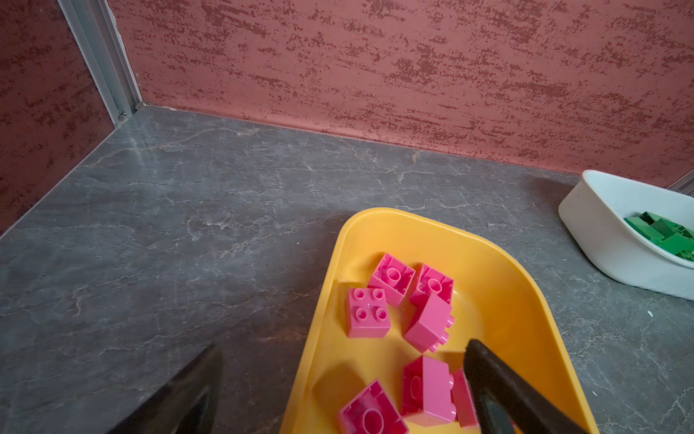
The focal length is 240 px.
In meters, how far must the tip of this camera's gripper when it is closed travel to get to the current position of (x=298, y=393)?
0.040

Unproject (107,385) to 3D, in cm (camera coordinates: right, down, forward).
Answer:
(-14.8, 10.0, 15.3)

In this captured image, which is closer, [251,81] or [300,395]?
[300,395]

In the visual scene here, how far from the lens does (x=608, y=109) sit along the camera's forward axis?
1.482 feet

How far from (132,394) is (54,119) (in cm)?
32.3

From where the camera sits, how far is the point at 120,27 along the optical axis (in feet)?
1.067

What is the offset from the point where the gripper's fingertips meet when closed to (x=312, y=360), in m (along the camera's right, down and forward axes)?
(-0.016, 0.018, 0.031)

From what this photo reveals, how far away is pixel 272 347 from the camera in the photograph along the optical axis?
0.184 metres

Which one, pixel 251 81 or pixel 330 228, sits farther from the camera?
pixel 251 81

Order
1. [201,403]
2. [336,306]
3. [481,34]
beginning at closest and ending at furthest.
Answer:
[201,403], [336,306], [481,34]

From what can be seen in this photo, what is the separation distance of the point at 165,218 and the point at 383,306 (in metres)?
0.223

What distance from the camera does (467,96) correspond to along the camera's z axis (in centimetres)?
41.6

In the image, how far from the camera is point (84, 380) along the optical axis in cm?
15.2

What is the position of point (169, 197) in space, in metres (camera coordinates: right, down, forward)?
(-0.186, -0.017, 0.259)

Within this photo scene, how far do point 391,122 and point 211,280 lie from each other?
0.374m

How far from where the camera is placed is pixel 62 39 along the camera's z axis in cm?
28.5

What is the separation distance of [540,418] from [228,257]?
0.228 metres

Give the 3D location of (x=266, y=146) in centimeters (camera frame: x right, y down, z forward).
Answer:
(-11.3, -9.4, 35.5)

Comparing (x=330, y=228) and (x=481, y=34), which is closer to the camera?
(x=330, y=228)

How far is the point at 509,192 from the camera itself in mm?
408

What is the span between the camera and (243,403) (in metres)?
0.158

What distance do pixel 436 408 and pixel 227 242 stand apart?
0.686ft

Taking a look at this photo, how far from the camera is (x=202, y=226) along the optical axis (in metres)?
0.243

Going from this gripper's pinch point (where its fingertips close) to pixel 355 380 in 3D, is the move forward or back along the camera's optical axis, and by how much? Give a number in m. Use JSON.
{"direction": "forward", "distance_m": 0.084}

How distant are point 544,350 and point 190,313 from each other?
10.16 inches

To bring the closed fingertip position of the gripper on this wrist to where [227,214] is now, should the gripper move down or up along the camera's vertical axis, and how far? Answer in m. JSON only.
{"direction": "up", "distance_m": 0.052}

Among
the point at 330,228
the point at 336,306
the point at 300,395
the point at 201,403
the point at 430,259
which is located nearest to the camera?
the point at 201,403
